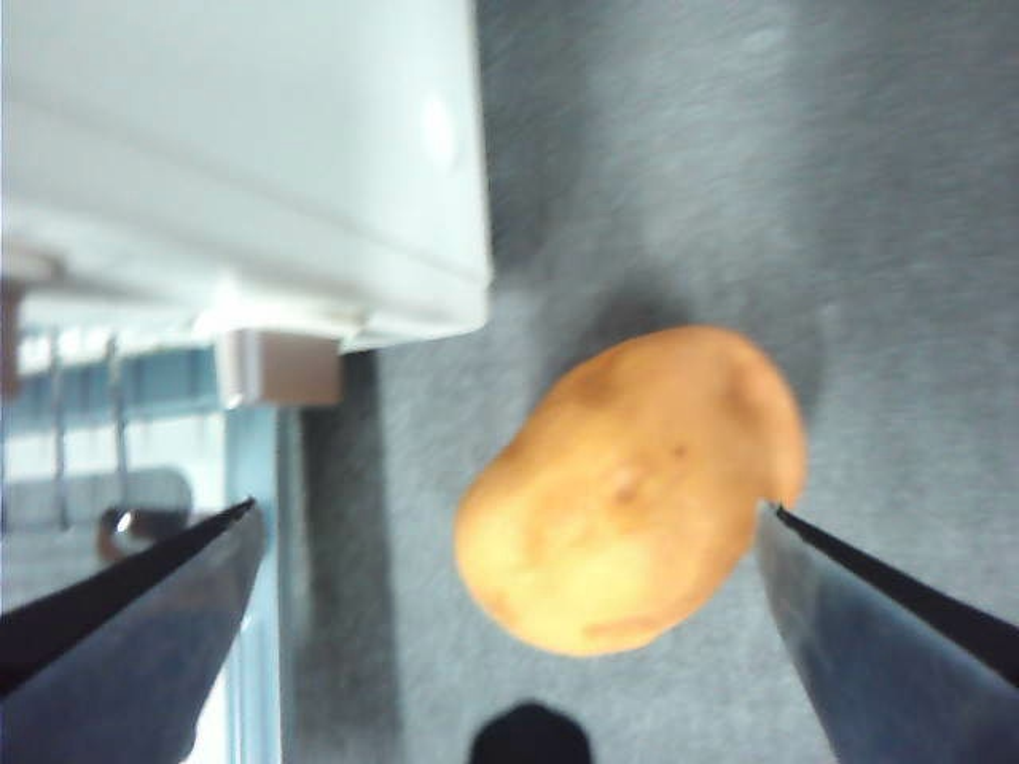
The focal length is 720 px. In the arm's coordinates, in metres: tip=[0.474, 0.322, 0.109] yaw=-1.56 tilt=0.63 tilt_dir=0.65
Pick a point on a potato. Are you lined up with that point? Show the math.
Potato: at (629, 486)
Spot straight below the gripper: (572, 510)
Gap right in the image ≈ 0.013 m
Gap up in the image ≈ 0.005 m
Image right, in the arm's axes = (cos(yaw), sin(yaw)) = (cos(-1.56), sin(-1.56)) = (0.011, -1.000)
Image up, in the arm's axes = (-sin(yaw), cos(yaw)) = (1.000, 0.011)
Move = gap right × image right + gap up × image up = 0.013 × (0.011, -1.000) + 0.005 × (1.000, 0.011) = (0.005, -0.013) m
Goal = tip + move = (0.474, 0.322) + (0.005, -0.013) = (0.479, 0.309) m
Distance to move = √(0.005² + (-0.013)²) = 0.014 m
Lined up (within 0.02 m)? 0.014 < 0.02, so yes
